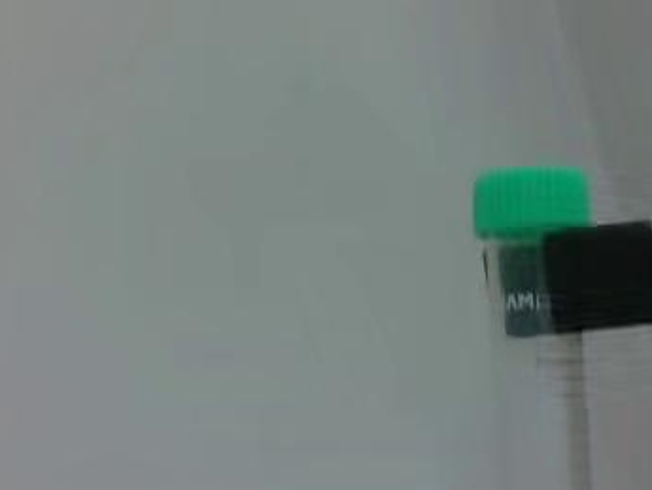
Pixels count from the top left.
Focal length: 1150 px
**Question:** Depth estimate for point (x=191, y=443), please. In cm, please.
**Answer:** 42.0

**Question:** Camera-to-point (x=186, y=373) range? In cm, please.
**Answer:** 42.3

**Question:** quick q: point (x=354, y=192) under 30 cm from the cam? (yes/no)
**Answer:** No

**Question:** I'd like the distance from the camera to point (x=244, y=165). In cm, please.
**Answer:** 47.0

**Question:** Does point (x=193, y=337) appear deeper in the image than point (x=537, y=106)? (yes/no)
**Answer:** No

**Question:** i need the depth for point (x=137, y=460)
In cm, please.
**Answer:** 39.8

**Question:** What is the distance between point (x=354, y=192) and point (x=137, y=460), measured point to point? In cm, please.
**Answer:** 18.1

